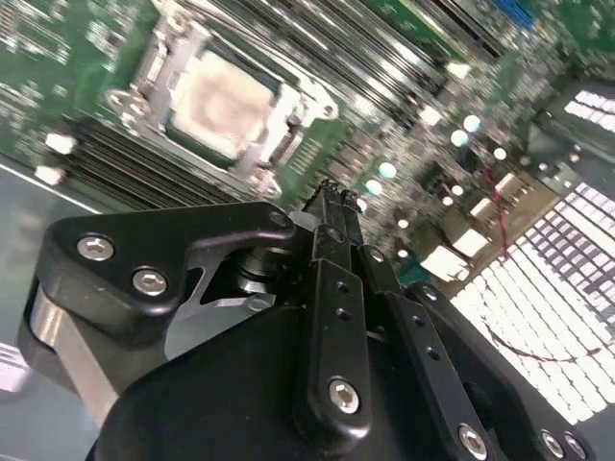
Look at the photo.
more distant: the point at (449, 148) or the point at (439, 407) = point at (449, 148)
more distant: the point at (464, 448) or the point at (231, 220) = point at (231, 220)
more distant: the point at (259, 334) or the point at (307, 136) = point at (307, 136)
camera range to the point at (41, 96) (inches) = 8
